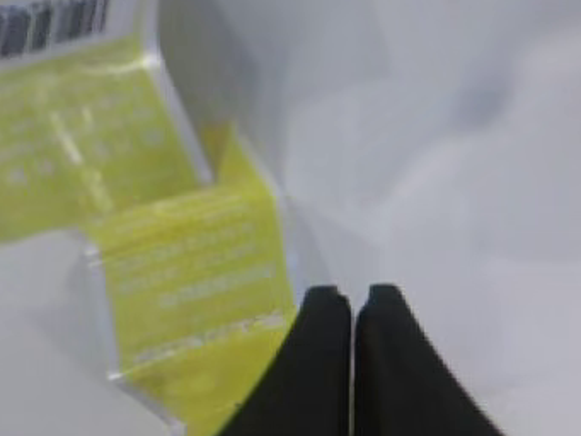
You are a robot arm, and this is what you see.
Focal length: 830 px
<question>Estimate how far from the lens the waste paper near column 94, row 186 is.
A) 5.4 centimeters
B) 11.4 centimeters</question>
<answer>B</answer>
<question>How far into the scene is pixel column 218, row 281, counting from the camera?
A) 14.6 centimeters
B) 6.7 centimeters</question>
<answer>A</answer>
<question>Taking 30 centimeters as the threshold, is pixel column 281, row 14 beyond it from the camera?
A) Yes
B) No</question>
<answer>B</answer>
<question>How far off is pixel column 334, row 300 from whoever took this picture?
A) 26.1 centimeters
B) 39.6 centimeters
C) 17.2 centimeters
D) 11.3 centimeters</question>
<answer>D</answer>
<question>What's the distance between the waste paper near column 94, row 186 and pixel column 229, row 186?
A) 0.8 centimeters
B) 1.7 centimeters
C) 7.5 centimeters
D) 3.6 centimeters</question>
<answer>D</answer>
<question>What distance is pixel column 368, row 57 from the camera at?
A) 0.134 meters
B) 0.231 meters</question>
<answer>A</answer>
